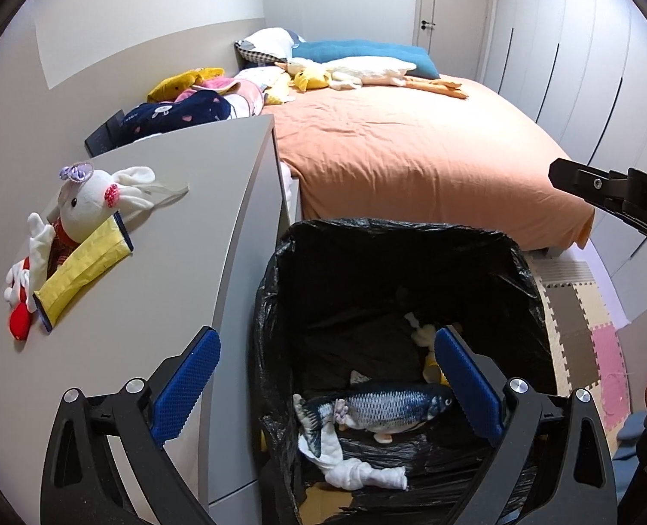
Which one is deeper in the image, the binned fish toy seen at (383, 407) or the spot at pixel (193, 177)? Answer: The binned fish toy seen at (383, 407).
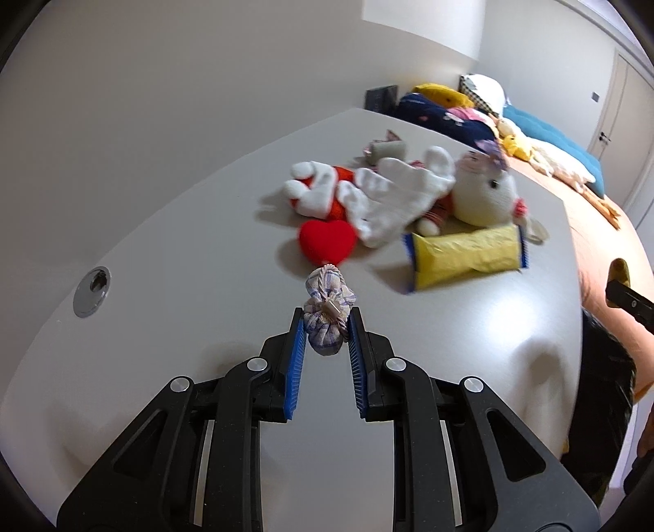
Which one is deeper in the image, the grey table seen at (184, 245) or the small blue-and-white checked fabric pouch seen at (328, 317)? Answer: The grey table.
